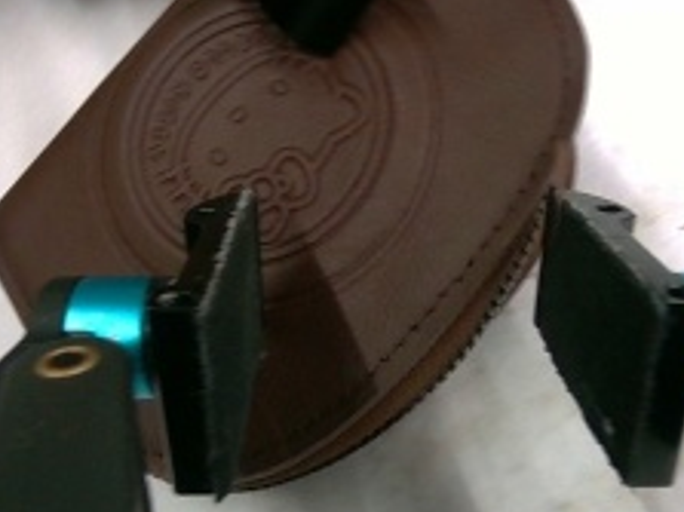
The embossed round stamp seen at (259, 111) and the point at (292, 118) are 8 millimetres apart.
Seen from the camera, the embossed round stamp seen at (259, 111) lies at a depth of 119 millimetres.
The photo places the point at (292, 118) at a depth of 115 millimetres.
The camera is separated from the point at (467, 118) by 101 millimetres.
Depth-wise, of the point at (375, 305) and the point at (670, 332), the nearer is the point at (670, 332).
